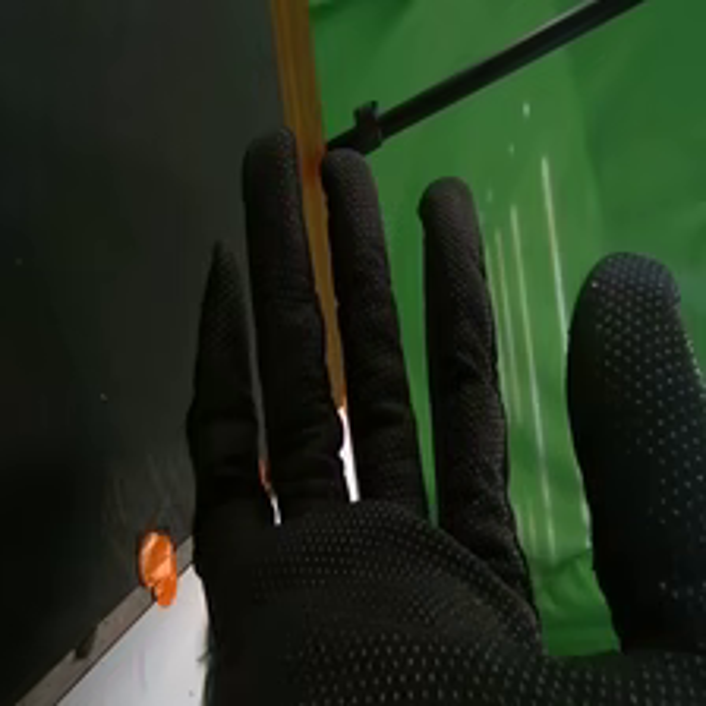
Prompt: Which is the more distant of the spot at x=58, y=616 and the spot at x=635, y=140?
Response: The spot at x=635, y=140.

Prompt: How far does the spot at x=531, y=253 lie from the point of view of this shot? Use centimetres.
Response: 118.9 cm.

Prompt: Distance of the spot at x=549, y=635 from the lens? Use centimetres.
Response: 120.8 cm.

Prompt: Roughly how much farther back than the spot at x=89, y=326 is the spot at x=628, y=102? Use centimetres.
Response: 95.6 cm.

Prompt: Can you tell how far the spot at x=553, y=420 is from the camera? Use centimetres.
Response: 120.6 cm.

